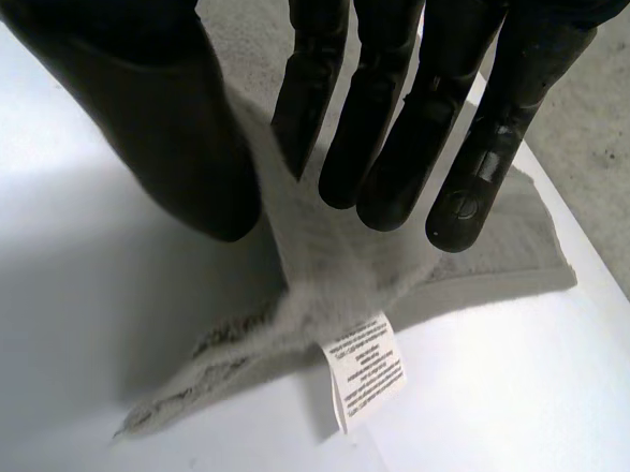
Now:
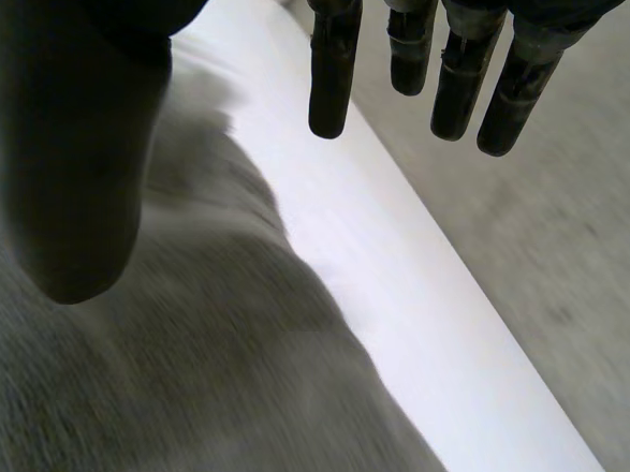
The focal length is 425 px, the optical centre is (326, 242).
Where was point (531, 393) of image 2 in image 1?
[568, 231]
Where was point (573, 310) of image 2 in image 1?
[621, 152]
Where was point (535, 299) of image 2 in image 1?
[579, 144]
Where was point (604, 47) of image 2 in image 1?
out of view
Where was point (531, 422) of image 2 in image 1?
[566, 251]
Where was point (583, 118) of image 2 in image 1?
out of view
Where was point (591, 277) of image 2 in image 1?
out of view
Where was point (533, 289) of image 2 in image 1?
[579, 133]
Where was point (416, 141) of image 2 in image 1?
out of view
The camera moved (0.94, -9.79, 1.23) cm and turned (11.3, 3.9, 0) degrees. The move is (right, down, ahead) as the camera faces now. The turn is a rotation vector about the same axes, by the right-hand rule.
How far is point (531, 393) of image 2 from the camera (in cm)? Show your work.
Same point in image 1: (568, 231)
Lens distortion: small
Without the rotation = (568, 231) rotated by (-11.3, -3.9, 0) degrees = (534, 314)
Parallax in y = 314 - 393 = -79 px
Pixels from centre = 314 - 242 = 72 px
Depth = (focal length * move down - pixels from centre * move ahead) / parallax = (425 * (-9.79) - 72 * 1.23) / (-79) = (-4160.75 - 88.56) / (-79) = -4249.31 / (-79) = 53.8 cm
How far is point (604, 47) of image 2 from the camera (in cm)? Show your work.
Same point in image 1: out of view, so can't triangulate
Depth by eye: about 54.8 cm
